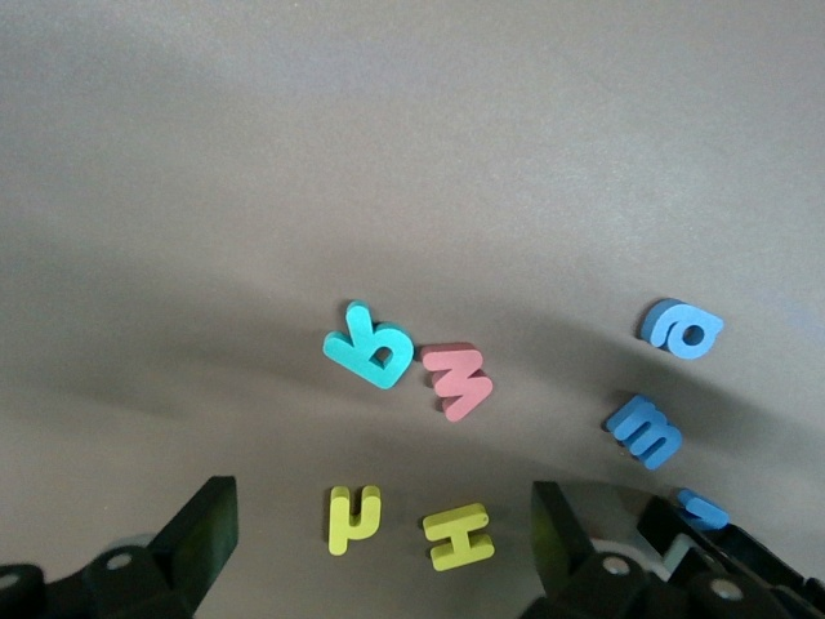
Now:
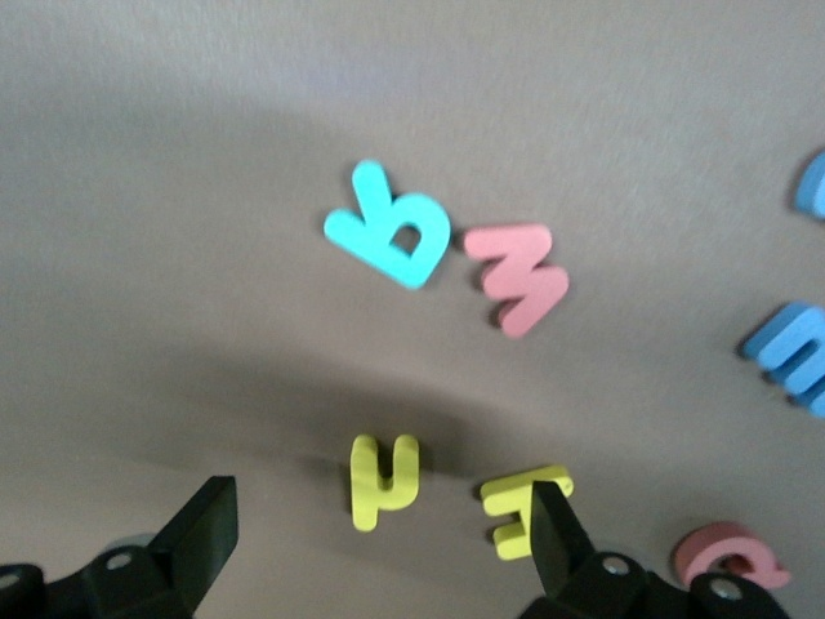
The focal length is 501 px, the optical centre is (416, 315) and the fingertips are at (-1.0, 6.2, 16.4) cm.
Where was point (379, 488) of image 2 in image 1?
[349, 523]
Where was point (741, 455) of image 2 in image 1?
[602, 494]
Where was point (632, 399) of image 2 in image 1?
[531, 459]
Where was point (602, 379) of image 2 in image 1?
[512, 446]
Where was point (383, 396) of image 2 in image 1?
[356, 458]
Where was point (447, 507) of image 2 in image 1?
[398, 536]
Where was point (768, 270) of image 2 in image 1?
[622, 375]
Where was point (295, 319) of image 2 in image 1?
[294, 406]
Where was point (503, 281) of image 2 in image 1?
[448, 385]
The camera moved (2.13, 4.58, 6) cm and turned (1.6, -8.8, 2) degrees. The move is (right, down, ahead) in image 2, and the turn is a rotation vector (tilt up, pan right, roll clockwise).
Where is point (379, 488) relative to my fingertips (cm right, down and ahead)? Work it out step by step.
In image 1: (349, 523)
Lens distortion: small
With the camera's turn undone = (349, 523) rotated by (-1.6, 8.8, -2) degrees = (434, 539)
Parallax in x = 434 - 379 = 55 px
Pixels from centre = 434 - 416 = 18 px
Depth = (focal length * move right - pixels from centre * move ahead) / parallax = (501 * 2.13 - 18 * 6) / 55 = (1067.13 - 108) / 55 = 959.13 / 55 = 17.4 cm
Right of the camera = (x - centre x) * depth / focal length = (379 - 416) * 17.4 / 501 = -1.3 cm
Down from the camera = (y - centre y) * depth / focal length = (488 - 315) * 17.4 / 501 = 6.0 cm
Offset = (right, down, depth) - fingertips = (-1.3, 6.0, 17.4) - (-1.0, 6.2, 16.4) = (-0.3, -0.2, 1.0) cm
Between the fingers? maybe
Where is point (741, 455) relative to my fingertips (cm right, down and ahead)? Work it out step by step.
In image 1: (602, 494)
Lens distortion: small
With the camera's turn undone = (602, 494) rotated by (-1.6, 8.8, -2) degrees = (705, 516)
Parallax in y = 516 - 455 = 61 px
Pixels from centre = 516 - 315 = 201 px
Depth = (focal length * move down - pixels from centre * move ahead) / parallax = (501 * 4.58 - 201 * 6) / 61 = (2294.58 - 1206) / 61 = 1088.58 / 61 = 17.8 cm
Right of the camera = (x - centre x) * depth / focal length = (741 - 416) * 17.8 / 501 = 11.5 cm
Down from the camera = (y - centre y) * depth / focal length = (455 - 315) * 17.8 / 501 = 5.0 cm
Offset = (right, down, depth) - fingertips = (11.5, 5.0, 17.8) - (-1.0, 6.2, 16.4) = (12.5, -1.2, 1.4) cm
Between the fingers? no
